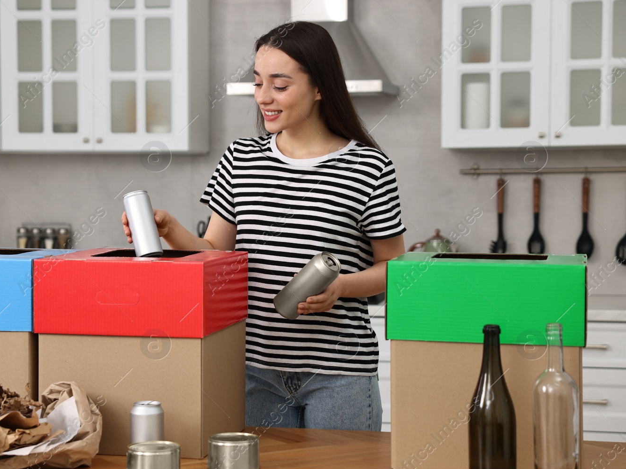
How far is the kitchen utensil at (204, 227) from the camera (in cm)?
871.6
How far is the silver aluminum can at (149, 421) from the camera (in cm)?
383.2
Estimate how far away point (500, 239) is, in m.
8.253
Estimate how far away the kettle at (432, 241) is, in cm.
802.2
